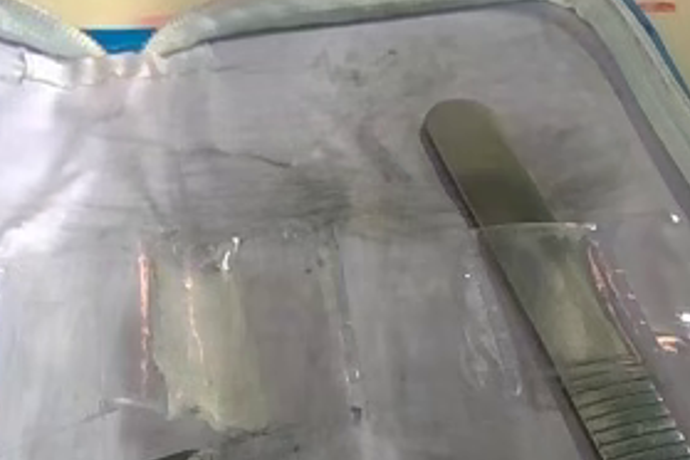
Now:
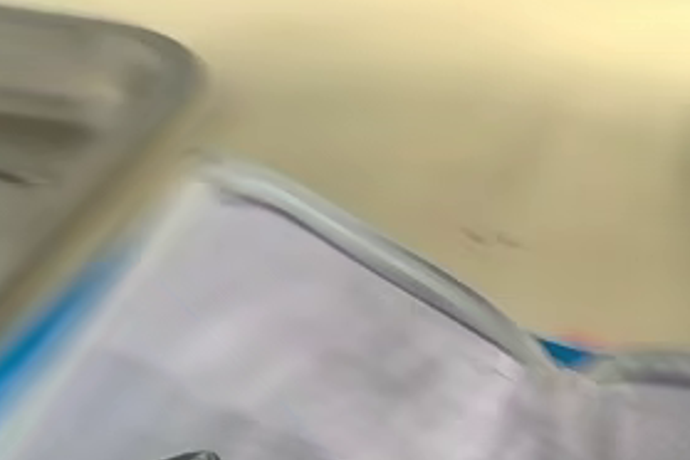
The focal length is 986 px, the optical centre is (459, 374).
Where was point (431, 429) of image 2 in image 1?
out of view
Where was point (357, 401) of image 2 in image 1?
out of view
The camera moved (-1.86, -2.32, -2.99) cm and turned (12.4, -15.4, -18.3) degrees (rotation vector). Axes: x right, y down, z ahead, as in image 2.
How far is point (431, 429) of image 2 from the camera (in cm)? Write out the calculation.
Same point in image 1: out of view, so can't triangulate
Depth by eye ~ 17.9 cm
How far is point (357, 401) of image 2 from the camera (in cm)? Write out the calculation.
Same point in image 1: out of view, so can't triangulate
Depth by eye ~ 17.8 cm
